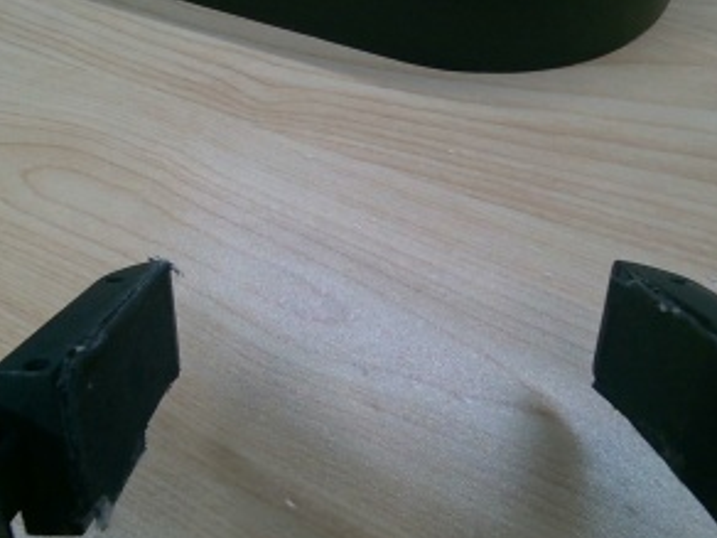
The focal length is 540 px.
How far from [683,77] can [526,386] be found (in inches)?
4.88

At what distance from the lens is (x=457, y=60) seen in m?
0.171

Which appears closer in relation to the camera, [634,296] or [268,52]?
[634,296]

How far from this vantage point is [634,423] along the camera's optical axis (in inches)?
3.34

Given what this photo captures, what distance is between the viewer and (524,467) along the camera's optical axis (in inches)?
4.10

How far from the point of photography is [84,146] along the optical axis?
6.11 inches

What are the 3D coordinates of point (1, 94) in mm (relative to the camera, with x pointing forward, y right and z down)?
(169, -116, -57)

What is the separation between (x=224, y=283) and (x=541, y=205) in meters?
0.084

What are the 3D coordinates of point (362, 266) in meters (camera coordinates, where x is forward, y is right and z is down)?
(0.131, 0.001, -0.001)

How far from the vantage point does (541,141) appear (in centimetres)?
15.5

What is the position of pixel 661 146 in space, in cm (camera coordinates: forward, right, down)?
(15.4, 8.7, -3.5)

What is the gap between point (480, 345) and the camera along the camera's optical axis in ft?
0.390

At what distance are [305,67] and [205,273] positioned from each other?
84 millimetres

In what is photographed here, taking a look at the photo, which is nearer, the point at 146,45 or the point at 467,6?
the point at 467,6

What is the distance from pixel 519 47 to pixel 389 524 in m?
0.141

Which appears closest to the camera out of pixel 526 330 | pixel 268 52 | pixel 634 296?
pixel 634 296

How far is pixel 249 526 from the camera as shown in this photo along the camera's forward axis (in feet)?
0.320

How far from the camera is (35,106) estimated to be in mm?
165

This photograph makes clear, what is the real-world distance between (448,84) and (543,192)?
0.051m

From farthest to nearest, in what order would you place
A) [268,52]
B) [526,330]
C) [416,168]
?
1. [268,52]
2. [416,168]
3. [526,330]

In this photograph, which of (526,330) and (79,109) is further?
(79,109)

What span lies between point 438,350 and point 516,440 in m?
0.024

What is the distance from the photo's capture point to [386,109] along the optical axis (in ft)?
0.536
